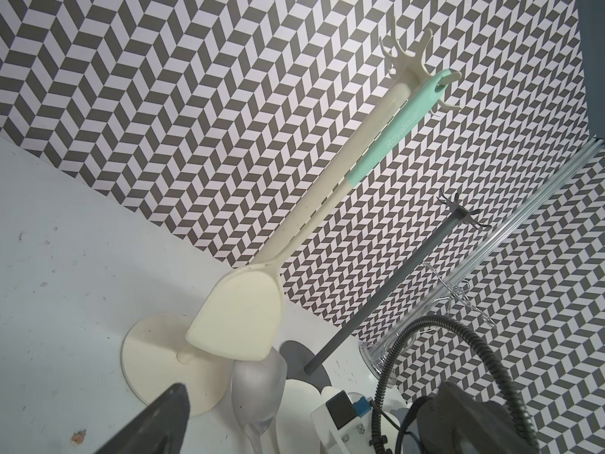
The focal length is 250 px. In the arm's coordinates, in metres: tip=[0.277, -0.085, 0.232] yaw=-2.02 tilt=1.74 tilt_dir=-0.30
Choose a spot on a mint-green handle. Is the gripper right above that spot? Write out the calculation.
Mint-green handle: at (418, 106)
Spot straight below the gripper: below the picture
Error right in the picture ≈ -0.006 m
Error up in the picture ≈ 0.158 m
Picture right, in the arm's axes = (cos(yaw), sin(yaw)) = (cos(-2.02), sin(-2.02)) = (-0.434, -0.901)
Picture up, in the arm's axes = (-sin(yaw), cos(yaw)) = (0.901, -0.434)
Move = error right · picture right + error up · picture up = -0.006 · (-0.434, -0.901) + 0.158 · (0.901, -0.434) = (0.145, -0.063) m
New position = tip + move = (0.277, -0.085) + (0.145, -0.063) = (0.422, -0.148) m
Length of the move = √(0.145² + (-0.063)²) = 0.158 m
Lined up (within 0.02 m)? 0.158 ≥ 0.02, so no
